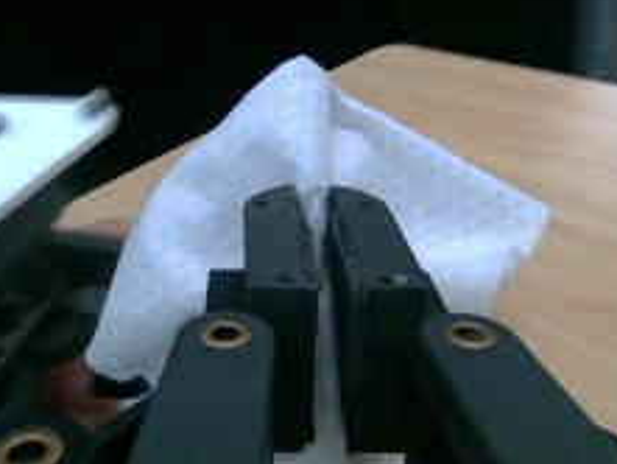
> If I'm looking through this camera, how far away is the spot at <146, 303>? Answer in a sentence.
The camera is 11.5 cm from the spot at <146, 303>.
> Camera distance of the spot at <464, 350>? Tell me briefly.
7.0 cm, roughly.
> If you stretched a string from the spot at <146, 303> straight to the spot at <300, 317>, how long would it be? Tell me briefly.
Somewhere around 4.7 cm.
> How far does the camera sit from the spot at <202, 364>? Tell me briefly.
Roughly 6.5 cm from the viewpoint.
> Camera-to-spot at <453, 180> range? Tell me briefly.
About 15.0 cm.
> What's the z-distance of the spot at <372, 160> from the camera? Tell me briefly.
Roughly 14.7 cm.
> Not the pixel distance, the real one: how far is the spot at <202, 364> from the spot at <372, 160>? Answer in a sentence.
I'd say 9.1 cm.
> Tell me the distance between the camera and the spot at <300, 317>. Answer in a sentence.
The camera is 7.9 cm from the spot at <300, 317>.
